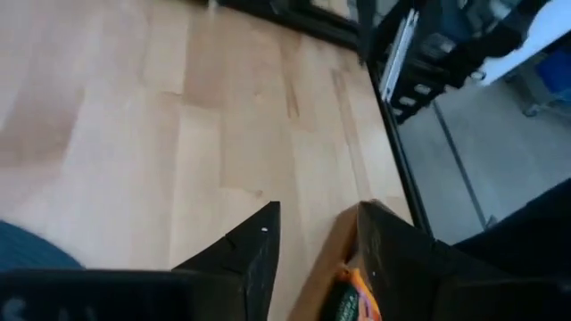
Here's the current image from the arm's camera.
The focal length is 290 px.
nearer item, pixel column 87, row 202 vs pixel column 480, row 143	pixel column 87, row 202
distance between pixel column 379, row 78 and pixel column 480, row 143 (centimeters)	231.8
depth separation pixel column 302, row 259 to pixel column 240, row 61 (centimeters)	9.6
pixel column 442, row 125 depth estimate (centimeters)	225.8
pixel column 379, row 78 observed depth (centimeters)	54.3
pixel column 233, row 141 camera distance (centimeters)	34.3
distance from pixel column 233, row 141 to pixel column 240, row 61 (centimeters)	13.6
